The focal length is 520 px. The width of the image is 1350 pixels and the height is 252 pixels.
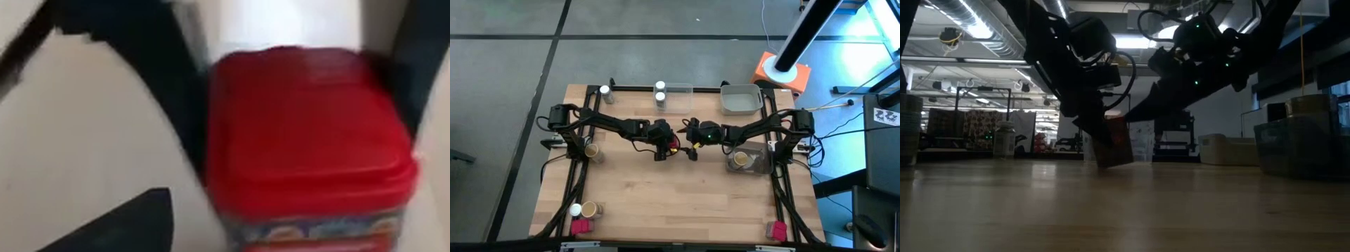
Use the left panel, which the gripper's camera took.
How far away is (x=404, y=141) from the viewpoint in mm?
119

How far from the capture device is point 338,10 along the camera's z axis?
0.303 m

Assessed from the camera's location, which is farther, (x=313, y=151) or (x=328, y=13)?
(x=328, y=13)

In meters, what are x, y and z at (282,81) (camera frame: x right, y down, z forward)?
(0.016, -0.012, 0.137)

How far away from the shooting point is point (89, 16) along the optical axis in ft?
0.421

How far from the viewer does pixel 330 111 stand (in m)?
0.127

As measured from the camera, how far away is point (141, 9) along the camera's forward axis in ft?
0.417

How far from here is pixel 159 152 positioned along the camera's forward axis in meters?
0.230

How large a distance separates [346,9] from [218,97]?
19.3 cm

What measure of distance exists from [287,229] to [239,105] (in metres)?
0.034

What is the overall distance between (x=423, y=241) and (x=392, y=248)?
0.089m

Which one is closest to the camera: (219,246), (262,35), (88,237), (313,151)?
(88,237)

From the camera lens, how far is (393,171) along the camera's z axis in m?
0.112

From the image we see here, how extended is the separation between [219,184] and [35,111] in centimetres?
15.7

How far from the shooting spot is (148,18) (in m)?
0.128

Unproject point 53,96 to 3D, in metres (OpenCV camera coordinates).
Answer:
(-0.080, -0.014, 0.254)

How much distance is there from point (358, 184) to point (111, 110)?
160mm

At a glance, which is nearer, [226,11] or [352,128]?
[352,128]

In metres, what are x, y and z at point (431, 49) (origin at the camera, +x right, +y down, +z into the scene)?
(0.054, -0.020, 0.131)

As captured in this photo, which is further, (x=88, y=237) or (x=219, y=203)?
(x=219, y=203)

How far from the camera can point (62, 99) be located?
0.828 feet

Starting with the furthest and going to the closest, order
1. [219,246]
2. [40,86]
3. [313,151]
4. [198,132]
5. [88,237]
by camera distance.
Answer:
[40,86] → [219,246] → [198,132] → [313,151] → [88,237]

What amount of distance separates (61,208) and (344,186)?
0.136m
